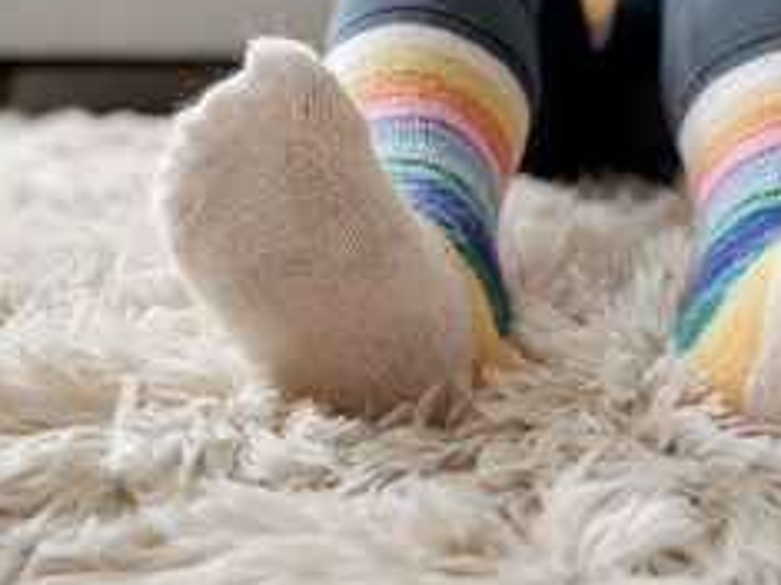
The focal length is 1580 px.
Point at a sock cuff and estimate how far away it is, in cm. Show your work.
Pixel: (440, 68)
Edges: (350, 38), (530, 114)
Apparent span = √((530 − 350)² + (114 − 38)²) = 195 px
True span ≈ 10.8 cm
Depth = focal length × true span ÷ apparent span = 1580 × 10.8 ÷ 195 = 87.5 cm
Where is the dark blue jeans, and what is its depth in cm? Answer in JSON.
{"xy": [663, 14], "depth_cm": 104.8}
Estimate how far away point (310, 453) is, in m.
0.69
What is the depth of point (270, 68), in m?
0.67
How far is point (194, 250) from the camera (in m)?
0.68
